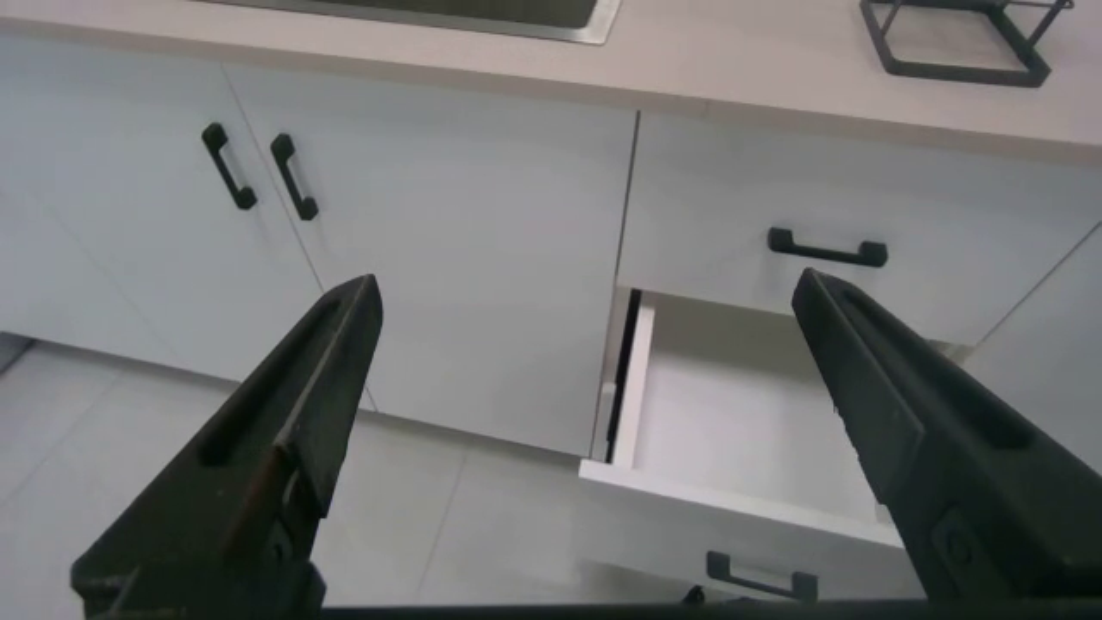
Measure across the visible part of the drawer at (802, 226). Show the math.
Real size: about 37.0 cm
Opposite edges: (629, 203), (1058, 261)
Size in the image = sqrt((1058 - 629)^2 + (261 - 203)^2) = 433 px
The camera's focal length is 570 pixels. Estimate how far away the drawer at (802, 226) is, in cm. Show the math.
Depth = focal length * real size / size in the image = 570 * 37.0 / 433 = 48.7 cm
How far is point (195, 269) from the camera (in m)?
0.777
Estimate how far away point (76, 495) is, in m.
1.028
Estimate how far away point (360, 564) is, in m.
0.958
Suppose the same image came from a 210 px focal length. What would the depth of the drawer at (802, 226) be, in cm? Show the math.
Depth = focal length * real size / size in the image = 210 * 37.0 / 433 = 17.9 cm
